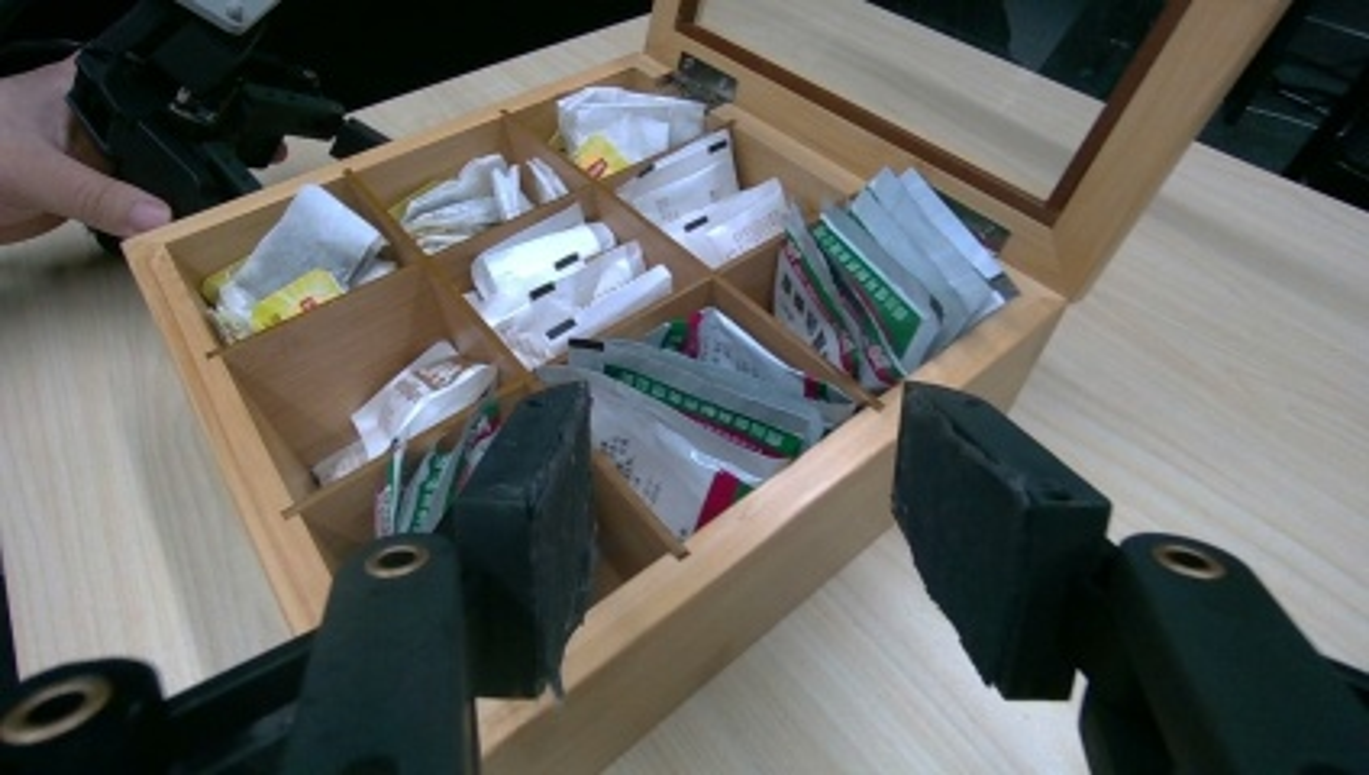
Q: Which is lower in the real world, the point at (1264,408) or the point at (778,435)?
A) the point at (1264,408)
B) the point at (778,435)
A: A) the point at (1264,408)
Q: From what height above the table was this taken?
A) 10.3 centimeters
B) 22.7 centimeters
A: B) 22.7 centimeters
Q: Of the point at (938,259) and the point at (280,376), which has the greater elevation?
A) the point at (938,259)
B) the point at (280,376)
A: A) the point at (938,259)
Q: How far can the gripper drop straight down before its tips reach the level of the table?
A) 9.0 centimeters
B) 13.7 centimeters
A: B) 13.7 centimeters
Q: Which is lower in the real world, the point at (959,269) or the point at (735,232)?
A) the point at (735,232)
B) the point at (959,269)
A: A) the point at (735,232)
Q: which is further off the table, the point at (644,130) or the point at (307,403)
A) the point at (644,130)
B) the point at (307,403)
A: A) the point at (644,130)
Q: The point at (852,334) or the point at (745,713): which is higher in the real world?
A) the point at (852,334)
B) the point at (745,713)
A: A) the point at (852,334)
